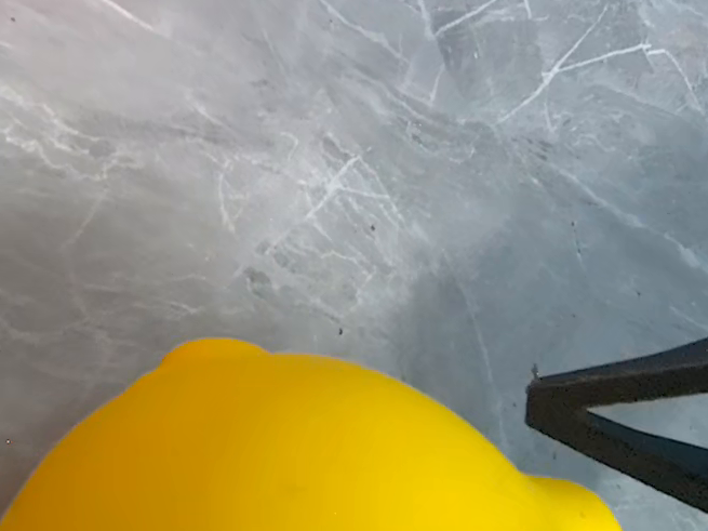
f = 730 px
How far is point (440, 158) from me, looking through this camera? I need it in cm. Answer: 25.5 cm
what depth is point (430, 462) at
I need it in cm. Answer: 10.0 cm
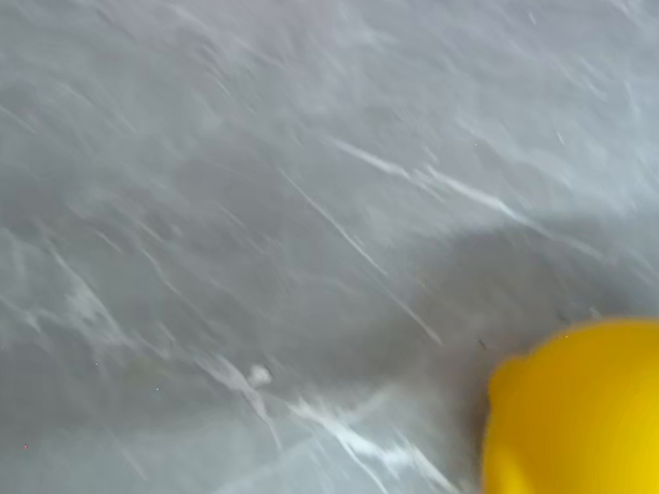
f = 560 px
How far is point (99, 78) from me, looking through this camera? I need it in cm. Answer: 23.1 cm
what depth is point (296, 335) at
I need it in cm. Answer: 21.8 cm
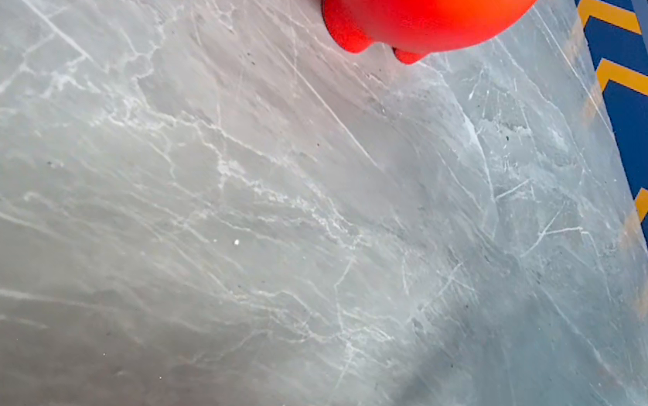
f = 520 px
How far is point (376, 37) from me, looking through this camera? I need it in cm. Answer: 23.3 cm
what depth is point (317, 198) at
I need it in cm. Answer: 20.3 cm
